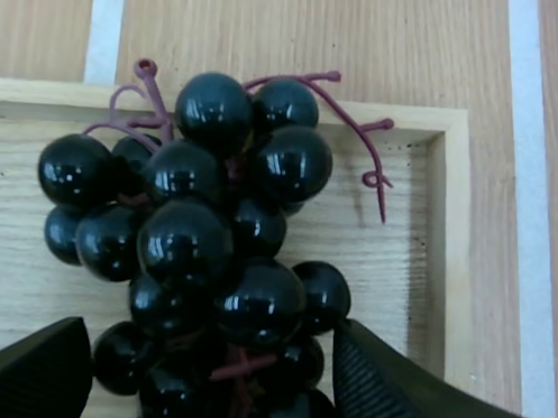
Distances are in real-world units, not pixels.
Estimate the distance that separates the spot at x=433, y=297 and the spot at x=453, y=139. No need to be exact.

Around 51 millimetres.

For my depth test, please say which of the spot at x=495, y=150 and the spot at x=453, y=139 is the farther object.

The spot at x=495, y=150.

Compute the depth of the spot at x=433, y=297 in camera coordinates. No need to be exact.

Around 143 millimetres.

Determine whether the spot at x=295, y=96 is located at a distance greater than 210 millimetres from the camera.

Nope.

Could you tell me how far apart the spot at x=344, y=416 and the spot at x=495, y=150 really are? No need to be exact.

Around 116 millimetres.

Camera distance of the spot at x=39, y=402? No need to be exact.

Around 88 millimetres.

